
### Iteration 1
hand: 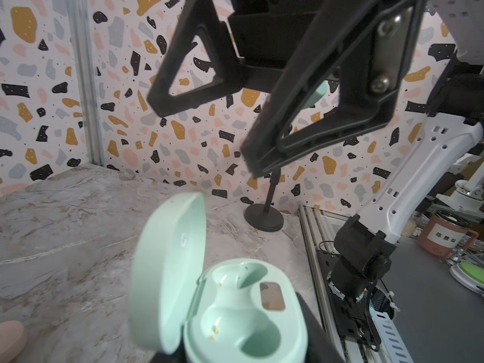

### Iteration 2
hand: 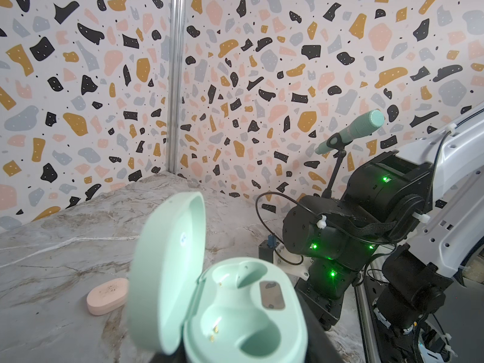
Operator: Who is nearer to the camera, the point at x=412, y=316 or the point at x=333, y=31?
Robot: the point at x=412, y=316
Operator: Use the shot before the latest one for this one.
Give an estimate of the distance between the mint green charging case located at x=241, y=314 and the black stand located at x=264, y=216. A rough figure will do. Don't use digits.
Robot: fifty-one centimetres
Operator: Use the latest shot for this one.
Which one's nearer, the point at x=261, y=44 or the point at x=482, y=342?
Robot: the point at x=482, y=342
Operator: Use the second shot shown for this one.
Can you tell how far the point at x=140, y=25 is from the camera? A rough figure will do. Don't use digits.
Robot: fifty-nine centimetres
